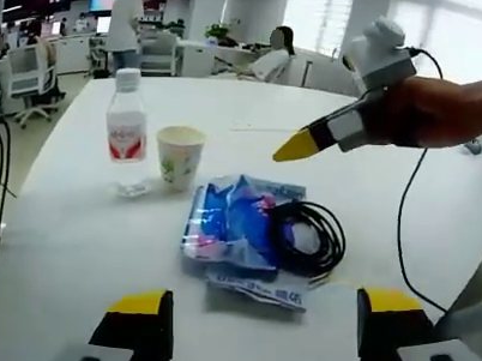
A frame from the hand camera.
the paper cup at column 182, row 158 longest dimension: 0.097m
